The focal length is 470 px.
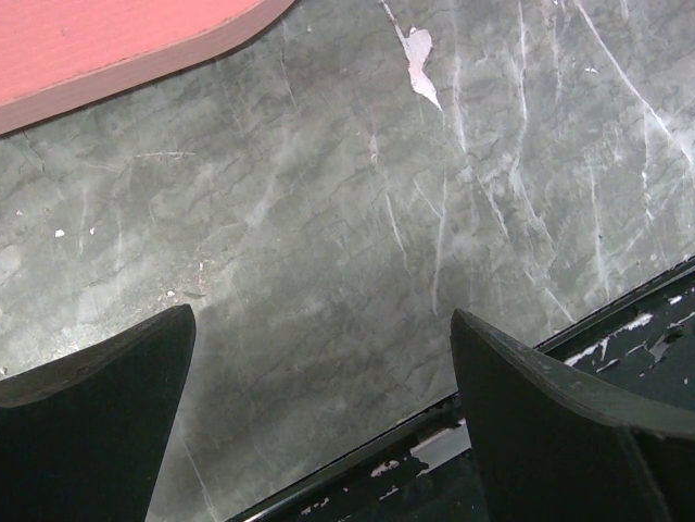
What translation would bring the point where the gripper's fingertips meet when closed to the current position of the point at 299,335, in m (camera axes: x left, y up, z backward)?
(0.009, -0.009, -0.024)

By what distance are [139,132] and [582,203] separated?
0.177m

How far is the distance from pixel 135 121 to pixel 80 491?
132 millimetres

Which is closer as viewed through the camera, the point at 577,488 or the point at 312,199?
the point at 577,488

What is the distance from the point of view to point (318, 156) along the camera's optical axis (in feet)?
0.591

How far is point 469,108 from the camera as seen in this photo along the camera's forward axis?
19.1 cm

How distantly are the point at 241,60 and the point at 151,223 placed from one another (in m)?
0.071

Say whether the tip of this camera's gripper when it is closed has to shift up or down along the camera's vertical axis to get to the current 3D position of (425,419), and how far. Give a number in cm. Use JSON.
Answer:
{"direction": "down", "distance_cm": 4.1}

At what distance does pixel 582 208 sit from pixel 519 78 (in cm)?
5.9

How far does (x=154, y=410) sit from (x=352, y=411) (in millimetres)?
77

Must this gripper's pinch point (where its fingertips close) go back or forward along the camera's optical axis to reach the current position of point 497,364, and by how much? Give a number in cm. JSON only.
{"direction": "back", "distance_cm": 4.4}

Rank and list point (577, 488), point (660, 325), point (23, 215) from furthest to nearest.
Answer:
point (660, 325) → point (23, 215) → point (577, 488)

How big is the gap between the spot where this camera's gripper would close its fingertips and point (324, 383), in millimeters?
35

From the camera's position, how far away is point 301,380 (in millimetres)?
171

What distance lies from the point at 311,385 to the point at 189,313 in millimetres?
53

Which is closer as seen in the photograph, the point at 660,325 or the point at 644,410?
the point at 644,410

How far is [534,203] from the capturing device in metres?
0.191

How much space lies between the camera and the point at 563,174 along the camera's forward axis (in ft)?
0.635

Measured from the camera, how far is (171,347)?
0.421ft

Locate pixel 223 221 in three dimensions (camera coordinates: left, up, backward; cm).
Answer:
(4.6, 1.5, -17.3)

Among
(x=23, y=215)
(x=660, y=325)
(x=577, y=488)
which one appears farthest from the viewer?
(x=660, y=325)

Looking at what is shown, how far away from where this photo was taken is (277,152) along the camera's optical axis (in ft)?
0.584

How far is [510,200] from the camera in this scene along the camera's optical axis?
0.622ft

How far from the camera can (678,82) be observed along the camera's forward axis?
206 millimetres

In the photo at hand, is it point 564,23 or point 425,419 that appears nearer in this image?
point 425,419

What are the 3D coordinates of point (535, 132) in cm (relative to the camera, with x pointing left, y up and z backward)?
(-7.7, 5.3, -19.4)

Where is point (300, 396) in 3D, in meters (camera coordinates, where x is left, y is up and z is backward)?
(0.017, -0.049, -0.171)
